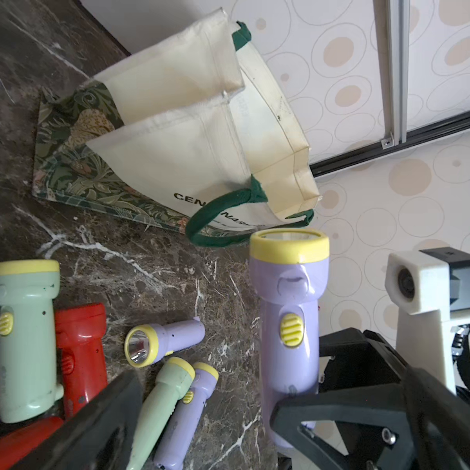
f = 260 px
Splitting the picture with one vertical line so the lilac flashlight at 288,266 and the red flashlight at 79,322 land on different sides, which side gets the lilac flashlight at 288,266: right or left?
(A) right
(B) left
A
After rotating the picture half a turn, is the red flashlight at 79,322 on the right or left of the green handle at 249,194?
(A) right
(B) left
A
